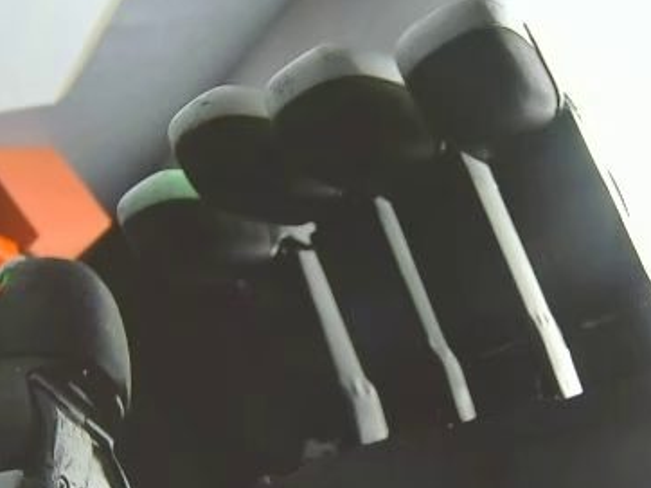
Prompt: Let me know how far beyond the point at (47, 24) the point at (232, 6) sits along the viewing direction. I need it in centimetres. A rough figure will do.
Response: 12 centimetres

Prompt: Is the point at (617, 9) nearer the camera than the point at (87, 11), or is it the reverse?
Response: The point at (87, 11)

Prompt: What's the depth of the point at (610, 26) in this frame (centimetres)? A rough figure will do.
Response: 39 centimetres

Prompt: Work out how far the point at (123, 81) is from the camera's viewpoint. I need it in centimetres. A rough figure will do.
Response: 40 centimetres

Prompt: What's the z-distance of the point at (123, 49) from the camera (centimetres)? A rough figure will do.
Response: 37 centimetres

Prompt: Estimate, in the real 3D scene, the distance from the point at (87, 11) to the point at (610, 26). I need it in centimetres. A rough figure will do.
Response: 30 centimetres

